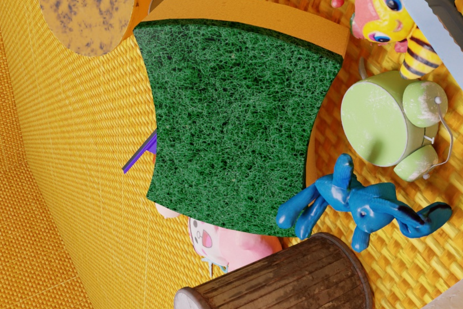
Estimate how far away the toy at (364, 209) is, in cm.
47.3
